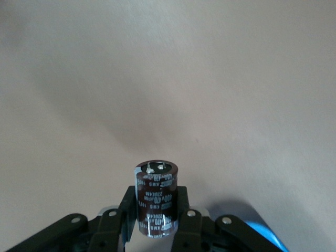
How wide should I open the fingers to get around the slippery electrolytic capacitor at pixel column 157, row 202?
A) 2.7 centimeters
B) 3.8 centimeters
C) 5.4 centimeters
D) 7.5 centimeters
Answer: A) 2.7 centimeters
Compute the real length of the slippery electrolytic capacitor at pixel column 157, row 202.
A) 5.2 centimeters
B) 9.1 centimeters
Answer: A) 5.2 centimeters
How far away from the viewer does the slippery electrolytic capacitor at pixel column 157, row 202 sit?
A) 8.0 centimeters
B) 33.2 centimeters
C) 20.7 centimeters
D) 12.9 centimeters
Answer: D) 12.9 centimeters
